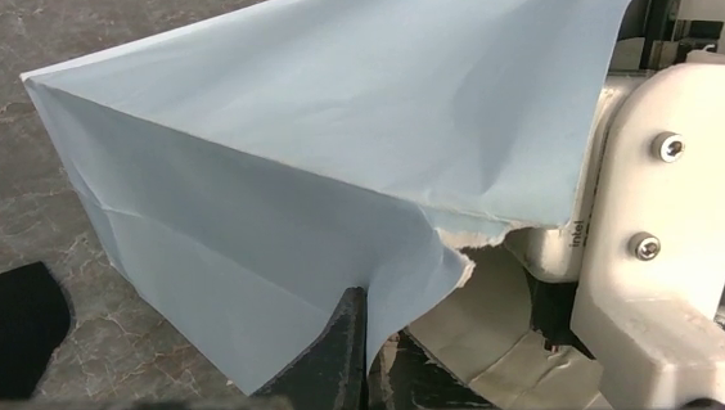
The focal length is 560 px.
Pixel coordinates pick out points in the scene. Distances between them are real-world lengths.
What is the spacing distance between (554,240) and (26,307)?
0.271 metres

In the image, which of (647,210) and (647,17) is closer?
(647,210)

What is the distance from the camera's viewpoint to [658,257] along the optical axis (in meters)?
0.107

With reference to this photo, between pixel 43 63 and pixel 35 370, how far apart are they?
0.186 meters

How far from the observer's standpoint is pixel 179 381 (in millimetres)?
306

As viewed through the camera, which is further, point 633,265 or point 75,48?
point 75,48

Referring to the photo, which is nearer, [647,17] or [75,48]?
[647,17]

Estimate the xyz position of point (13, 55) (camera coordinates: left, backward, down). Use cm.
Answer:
(20.9, -33.9, -8.9)

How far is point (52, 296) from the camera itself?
28.8 centimetres

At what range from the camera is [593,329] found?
109 mm

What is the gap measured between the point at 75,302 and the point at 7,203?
0.218 ft

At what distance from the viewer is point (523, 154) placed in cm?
11.0

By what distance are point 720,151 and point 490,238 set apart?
0.045 meters

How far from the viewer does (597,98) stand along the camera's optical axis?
0.343ft

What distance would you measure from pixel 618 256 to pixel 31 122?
334 millimetres

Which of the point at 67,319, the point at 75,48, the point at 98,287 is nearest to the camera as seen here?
the point at 67,319

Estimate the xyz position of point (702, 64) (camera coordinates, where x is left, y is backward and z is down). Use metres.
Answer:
(-0.060, -0.097, -0.025)

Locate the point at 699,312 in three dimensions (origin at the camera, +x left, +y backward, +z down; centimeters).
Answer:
(-6.5, -10.4, 2.1)

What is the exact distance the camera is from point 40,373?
10.82 inches

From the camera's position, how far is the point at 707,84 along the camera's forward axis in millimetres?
98

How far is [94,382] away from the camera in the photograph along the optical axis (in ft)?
0.952

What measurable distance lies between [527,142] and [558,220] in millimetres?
19

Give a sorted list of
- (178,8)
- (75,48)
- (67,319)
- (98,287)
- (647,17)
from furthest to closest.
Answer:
(178,8), (75,48), (98,287), (67,319), (647,17)
